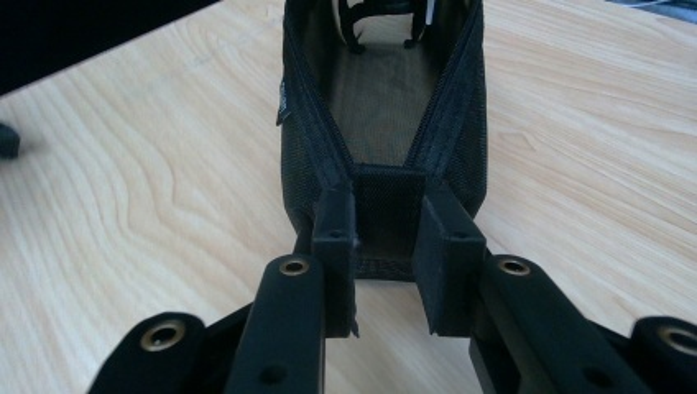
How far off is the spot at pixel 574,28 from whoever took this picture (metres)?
Its depth is about 0.273 m.
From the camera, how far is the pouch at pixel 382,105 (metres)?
Roughly 0.234 m.
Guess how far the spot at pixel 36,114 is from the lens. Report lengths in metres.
Roughly 0.258 m from the viewpoint.
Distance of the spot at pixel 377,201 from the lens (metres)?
Roughly 0.096 m from the viewpoint.
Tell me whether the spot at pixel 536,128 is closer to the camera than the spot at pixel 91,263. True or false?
false
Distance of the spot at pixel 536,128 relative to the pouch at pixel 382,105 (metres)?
My estimate is 0.094 m.
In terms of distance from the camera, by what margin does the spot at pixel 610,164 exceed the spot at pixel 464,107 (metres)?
The gap is 0.072 m.
